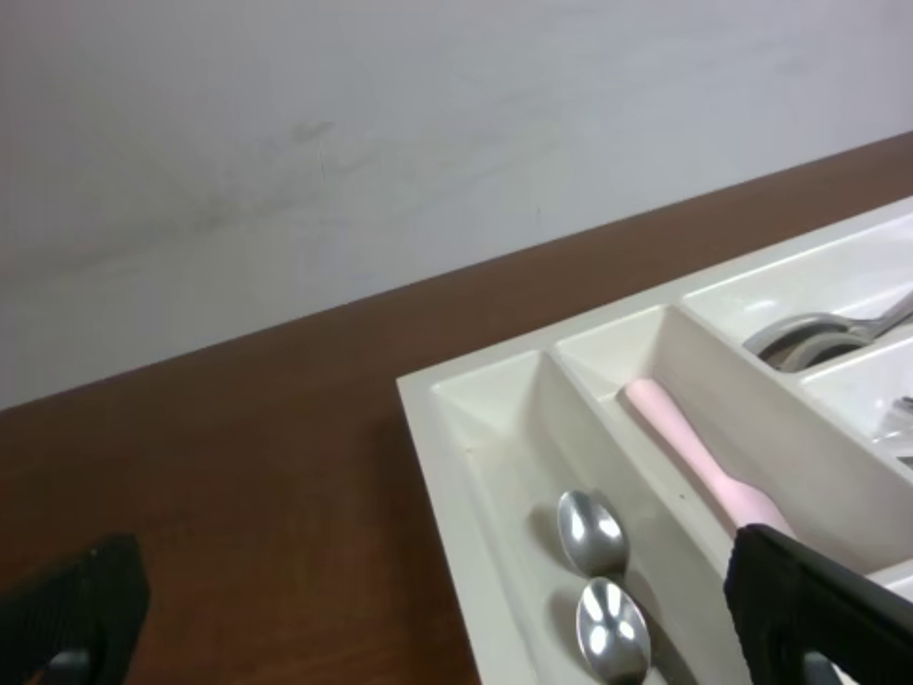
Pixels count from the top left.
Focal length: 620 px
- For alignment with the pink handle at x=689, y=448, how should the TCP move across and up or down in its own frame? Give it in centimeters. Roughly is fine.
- 13 cm to the right, then 12 cm down
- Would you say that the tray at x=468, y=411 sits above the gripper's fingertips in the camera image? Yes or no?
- yes
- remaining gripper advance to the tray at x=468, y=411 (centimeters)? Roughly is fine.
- around 24 cm
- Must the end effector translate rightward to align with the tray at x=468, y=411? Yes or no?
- yes
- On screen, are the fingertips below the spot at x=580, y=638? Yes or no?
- no
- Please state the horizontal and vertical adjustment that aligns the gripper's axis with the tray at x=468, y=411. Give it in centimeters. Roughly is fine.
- 2 cm to the right, then 13 cm down
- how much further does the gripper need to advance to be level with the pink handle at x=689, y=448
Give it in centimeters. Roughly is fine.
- around 20 cm
